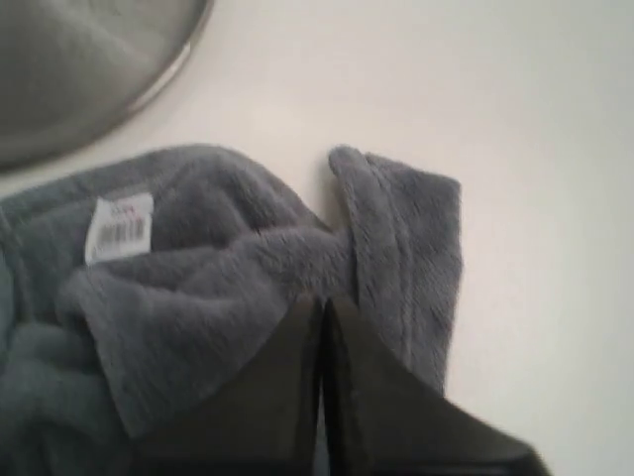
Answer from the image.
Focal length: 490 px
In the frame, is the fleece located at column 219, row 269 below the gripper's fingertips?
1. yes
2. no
2
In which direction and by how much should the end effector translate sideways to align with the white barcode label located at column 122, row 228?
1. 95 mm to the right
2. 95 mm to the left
2
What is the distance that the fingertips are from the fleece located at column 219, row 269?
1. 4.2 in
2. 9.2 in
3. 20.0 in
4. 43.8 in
1
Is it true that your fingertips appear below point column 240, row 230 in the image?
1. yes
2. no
1
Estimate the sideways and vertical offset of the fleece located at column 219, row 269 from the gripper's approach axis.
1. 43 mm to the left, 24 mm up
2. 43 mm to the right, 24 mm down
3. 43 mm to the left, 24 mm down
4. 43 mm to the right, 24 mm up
3
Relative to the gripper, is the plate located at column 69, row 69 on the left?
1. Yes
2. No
1
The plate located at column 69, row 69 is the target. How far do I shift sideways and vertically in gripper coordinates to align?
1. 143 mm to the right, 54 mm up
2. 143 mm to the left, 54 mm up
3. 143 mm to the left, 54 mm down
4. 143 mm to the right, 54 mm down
2
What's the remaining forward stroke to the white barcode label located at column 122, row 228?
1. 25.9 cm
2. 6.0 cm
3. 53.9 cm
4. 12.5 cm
4
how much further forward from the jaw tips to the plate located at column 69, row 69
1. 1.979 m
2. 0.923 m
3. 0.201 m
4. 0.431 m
3
